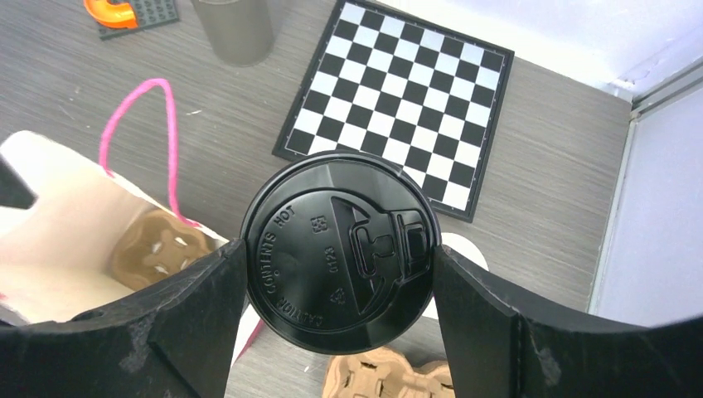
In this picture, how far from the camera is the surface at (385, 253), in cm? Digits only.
14.3
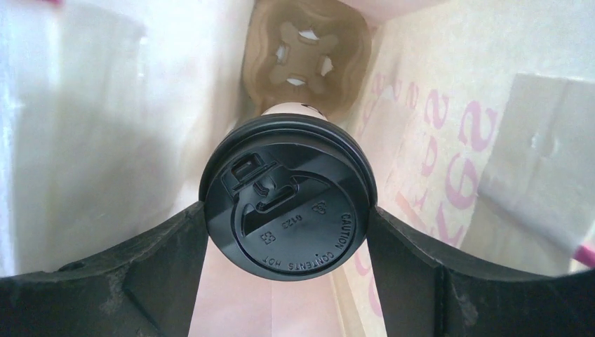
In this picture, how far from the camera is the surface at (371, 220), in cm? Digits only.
13.4
